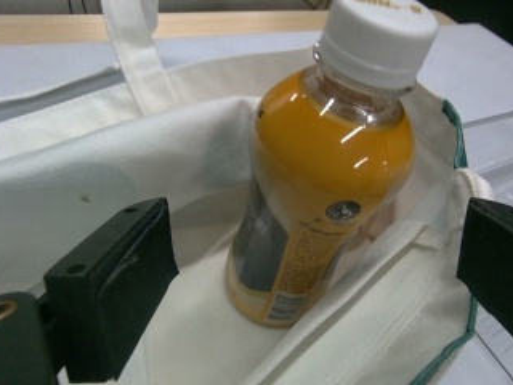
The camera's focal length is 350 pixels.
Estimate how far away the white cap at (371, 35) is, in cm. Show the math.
Real span ≈ 2.7 cm
Edge pixels: (329, 19), (425, 56)
Apparent span = √((425 − 329)² + (56 − 19)²) = 103 px
Depth = focal length × real span / apparent span = 350 × 2.7 / 103 = 9.2 cm
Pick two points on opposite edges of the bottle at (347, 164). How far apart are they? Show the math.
Real span ≈ 5.2 cm
Edge pixels: (251, 146), (407, 176)
Apparent span = √((407 − 251)² + (176 − 146)²) = 159 px
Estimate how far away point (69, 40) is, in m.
0.356
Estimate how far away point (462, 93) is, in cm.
43.5
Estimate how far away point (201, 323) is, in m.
0.187
